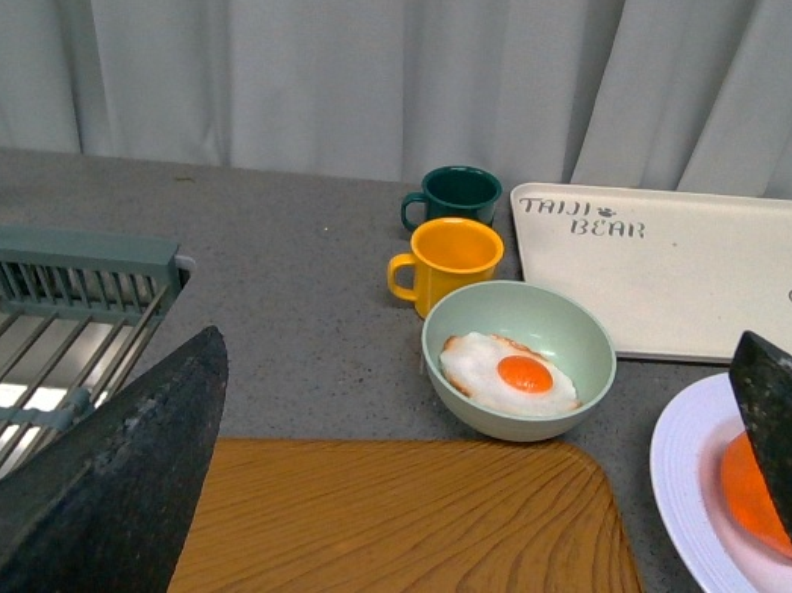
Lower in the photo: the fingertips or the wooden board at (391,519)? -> the wooden board at (391,519)
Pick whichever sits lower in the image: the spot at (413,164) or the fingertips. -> the fingertips
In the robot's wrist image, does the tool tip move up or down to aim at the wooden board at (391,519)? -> down
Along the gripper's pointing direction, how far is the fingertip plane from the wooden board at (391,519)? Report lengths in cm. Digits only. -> 14.7
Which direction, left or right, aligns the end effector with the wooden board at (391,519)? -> left
